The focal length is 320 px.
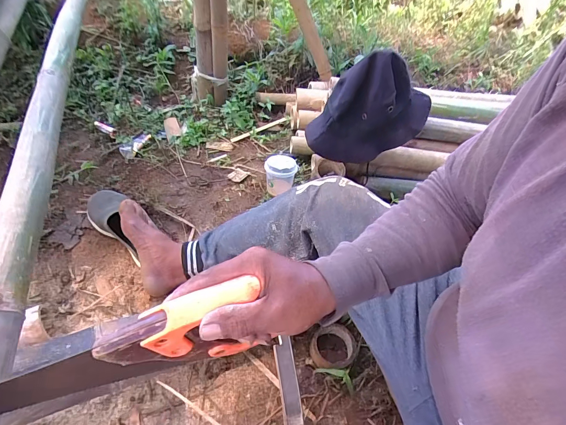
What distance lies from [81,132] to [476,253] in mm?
1226

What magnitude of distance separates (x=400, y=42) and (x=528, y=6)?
1073 millimetres

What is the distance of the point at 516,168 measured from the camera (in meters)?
0.24

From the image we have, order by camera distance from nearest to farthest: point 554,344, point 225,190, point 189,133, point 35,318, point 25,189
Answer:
1. point 554,344
2. point 25,189
3. point 35,318
4. point 225,190
5. point 189,133

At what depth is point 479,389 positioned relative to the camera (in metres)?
0.23

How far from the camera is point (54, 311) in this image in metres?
0.66

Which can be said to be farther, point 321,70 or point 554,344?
point 321,70

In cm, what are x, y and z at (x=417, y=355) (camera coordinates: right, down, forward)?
(16.4, 17.4, 39.3)

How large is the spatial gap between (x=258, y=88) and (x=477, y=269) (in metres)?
1.13

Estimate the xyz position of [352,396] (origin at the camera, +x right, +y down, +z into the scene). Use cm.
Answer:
(12.4, 33.1, 58.0)

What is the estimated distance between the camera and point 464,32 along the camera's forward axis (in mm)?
1602

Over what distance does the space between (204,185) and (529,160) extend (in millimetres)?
838

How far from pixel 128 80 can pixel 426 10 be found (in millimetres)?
1530

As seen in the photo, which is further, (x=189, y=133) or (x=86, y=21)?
(x=86, y=21)

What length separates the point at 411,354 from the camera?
1.315ft

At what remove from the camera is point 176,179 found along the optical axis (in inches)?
37.68

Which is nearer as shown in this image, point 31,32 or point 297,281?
point 297,281

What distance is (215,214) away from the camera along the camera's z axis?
34.17 inches

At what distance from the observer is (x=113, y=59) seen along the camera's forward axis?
128.3 cm

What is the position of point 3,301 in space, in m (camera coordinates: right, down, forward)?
(-0.315, 0.101, 0.365)

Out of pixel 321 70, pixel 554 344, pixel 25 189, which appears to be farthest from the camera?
pixel 321 70

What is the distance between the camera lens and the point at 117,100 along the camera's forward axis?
1.14m

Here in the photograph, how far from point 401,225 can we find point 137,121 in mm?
1053
